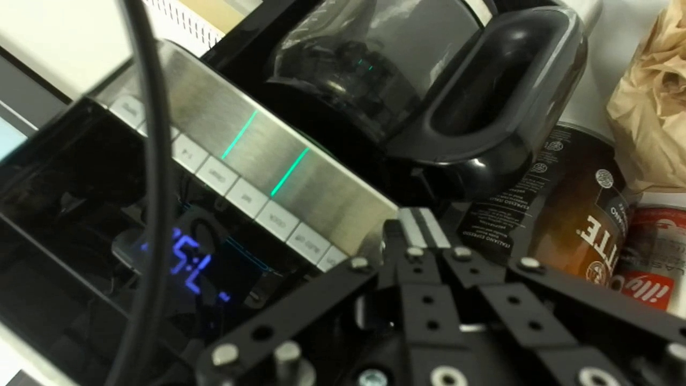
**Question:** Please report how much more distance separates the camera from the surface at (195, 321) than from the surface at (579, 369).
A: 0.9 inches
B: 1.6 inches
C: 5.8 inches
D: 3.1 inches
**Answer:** D

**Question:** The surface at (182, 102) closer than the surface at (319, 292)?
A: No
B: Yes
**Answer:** A

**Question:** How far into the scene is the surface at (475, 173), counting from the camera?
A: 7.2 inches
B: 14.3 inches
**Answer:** A

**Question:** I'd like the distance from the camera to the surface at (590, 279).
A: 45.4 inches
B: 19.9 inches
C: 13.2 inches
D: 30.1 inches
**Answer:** C

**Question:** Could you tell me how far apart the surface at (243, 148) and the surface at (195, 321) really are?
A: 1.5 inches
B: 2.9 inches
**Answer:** B

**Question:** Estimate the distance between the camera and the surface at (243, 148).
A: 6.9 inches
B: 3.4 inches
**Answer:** A

